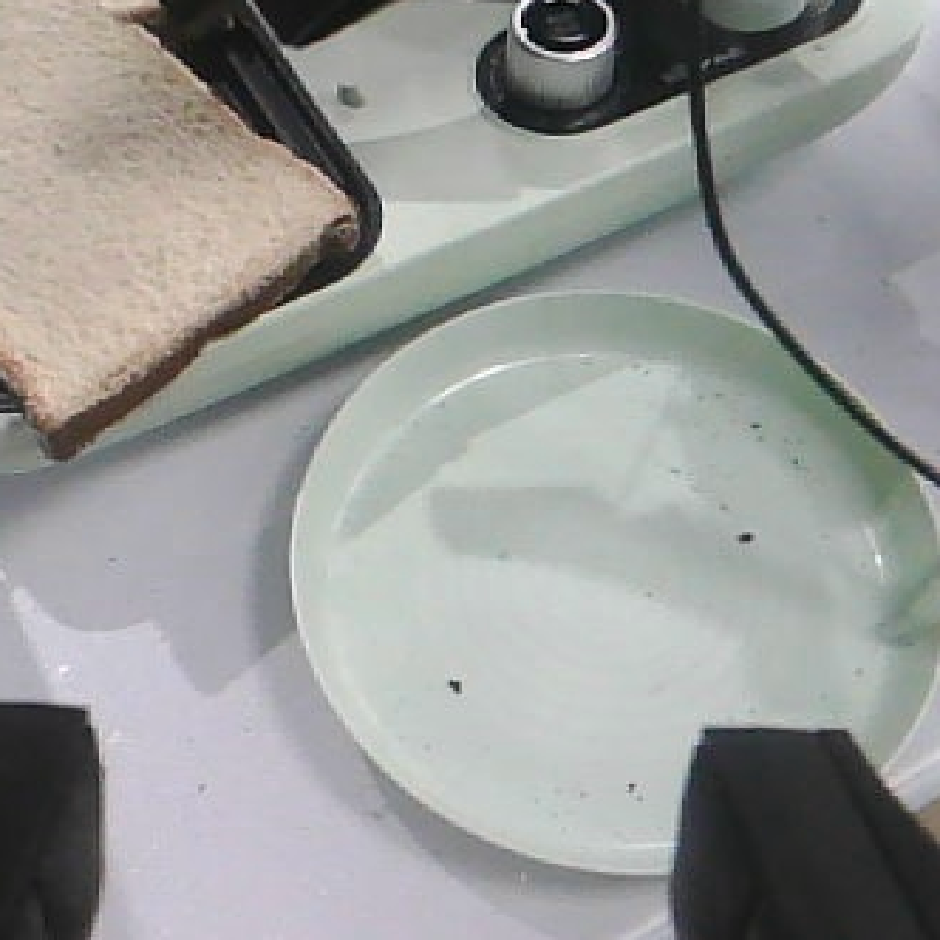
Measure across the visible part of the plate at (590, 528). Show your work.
Actual size ≈ 18.5 cm
Opposite edges: (332, 706), (874, 442)
Size in pixels = sqrt((874 - 332)^2 + (706 - 442)^2) = 603 px
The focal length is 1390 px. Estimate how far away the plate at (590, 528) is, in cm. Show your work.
Distance from the camera = focal length * actual size / size in pixels = 1390 * 18.5 / 603 = 42.6 cm
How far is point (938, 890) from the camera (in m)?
0.093
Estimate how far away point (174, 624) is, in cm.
41.3
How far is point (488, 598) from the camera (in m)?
0.415
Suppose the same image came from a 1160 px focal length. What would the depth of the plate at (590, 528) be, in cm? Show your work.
Distance from the camera = focal length * actual size / size in pixels = 1160 * 18.5 / 603 = 35.6 cm
